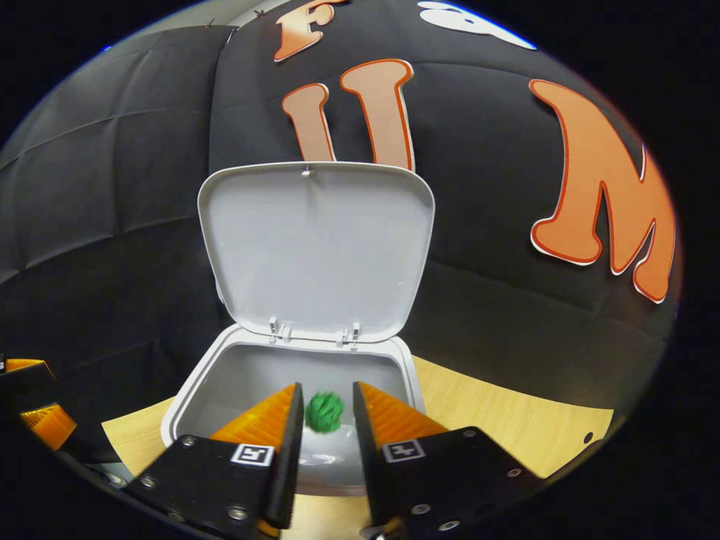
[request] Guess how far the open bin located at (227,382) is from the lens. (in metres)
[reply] approximately 0.213 m
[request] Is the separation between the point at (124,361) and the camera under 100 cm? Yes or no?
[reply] yes
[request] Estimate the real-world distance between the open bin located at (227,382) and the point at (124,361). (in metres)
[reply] approximately 0.689 m
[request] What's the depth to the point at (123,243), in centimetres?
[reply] approximately 41.7 cm
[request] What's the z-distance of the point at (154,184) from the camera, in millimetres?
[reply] approximately 462 mm
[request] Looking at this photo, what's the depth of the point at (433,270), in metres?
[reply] approximately 0.427 m
